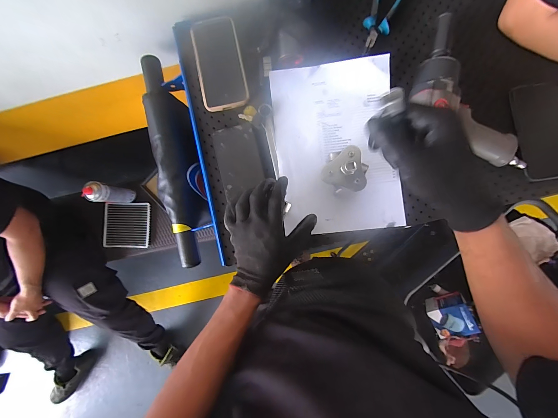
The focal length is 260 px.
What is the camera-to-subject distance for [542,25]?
40.7 centimetres

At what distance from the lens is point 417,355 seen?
32.0 cm

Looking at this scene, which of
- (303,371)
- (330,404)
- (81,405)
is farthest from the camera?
(81,405)

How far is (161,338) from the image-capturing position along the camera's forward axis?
1248 mm

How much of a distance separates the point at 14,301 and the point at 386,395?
3.870 feet

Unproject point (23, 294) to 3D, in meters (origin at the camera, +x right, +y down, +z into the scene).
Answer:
(-0.864, 0.288, 0.884)

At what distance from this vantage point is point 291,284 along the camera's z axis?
446mm

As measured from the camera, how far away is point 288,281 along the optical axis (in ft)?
1.496

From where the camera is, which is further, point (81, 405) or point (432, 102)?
point (81, 405)

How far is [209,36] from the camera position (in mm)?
470

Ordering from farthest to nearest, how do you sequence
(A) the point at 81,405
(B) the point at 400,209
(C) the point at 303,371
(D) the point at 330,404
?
(A) the point at 81,405
(B) the point at 400,209
(C) the point at 303,371
(D) the point at 330,404

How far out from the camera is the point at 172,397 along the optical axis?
32.2cm

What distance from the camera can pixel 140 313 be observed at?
1.132m

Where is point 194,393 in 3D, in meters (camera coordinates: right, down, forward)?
(-0.108, 0.236, 0.334)

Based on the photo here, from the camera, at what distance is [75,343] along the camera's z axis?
135.5cm

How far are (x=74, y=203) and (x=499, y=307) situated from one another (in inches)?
45.88

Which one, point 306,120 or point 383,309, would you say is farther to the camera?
point 306,120

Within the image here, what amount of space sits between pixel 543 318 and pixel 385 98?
0.932 feet

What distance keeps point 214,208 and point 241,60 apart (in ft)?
0.885

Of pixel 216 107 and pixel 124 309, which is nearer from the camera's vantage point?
pixel 216 107

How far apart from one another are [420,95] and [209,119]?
35.8cm

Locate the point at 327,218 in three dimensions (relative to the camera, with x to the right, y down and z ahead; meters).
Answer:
(0.085, 0.017, 0.461)

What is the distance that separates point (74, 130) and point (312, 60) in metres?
0.717
